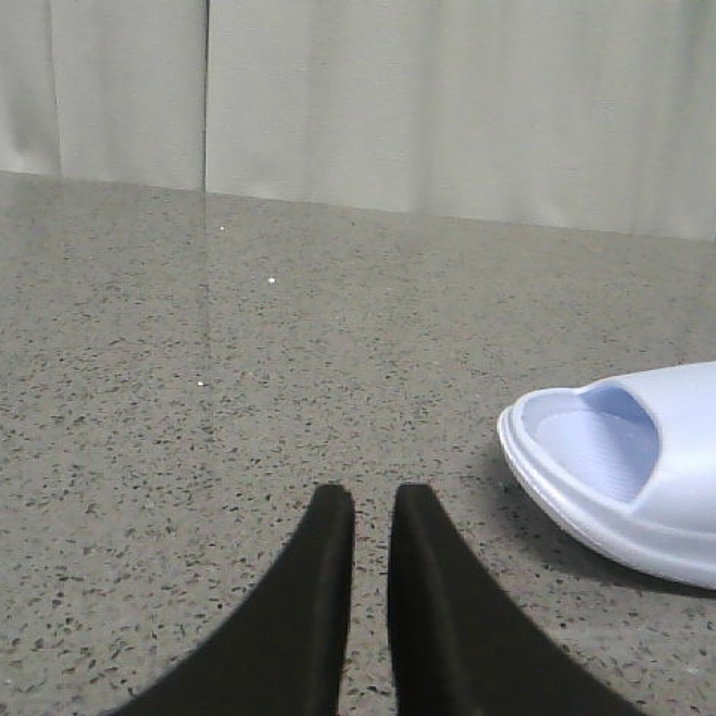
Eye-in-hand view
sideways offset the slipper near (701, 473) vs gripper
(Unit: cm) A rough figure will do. Right by 10 centimeters
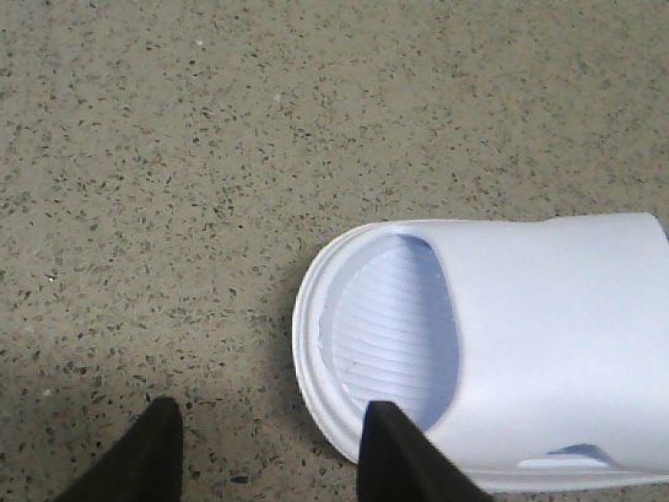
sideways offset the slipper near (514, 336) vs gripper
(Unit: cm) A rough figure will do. Right by 7 centimeters
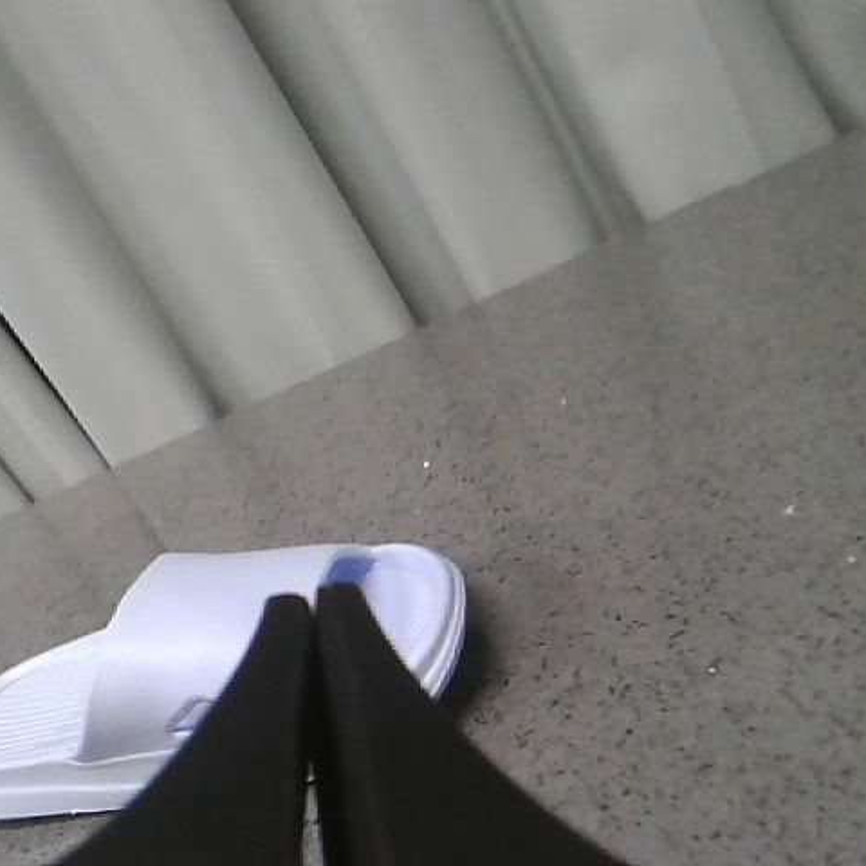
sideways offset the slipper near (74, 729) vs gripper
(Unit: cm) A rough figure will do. Left by 9 centimeters
